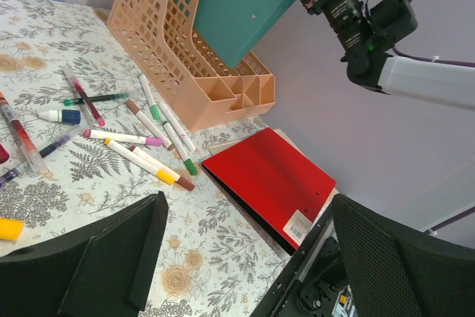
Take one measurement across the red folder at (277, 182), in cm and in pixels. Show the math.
Physical size ≈ 23.2 cm
Endpoints: (238, 143), (314, 219)
Size in pixels = √((314 − 238)² + (219 − 143)²) = 107 px
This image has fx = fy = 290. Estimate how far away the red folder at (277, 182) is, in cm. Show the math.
Distance = focal length × physical size / size in pixels = 290 × 23.2 / 107 = 62.9 cm
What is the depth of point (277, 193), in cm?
57.9
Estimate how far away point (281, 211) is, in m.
0.546
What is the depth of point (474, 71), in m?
0.382
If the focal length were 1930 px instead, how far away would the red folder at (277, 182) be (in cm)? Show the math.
Distance = focal length × physical size / size in pixels = 1930 × 23.2 / 107 = 418.5 cm
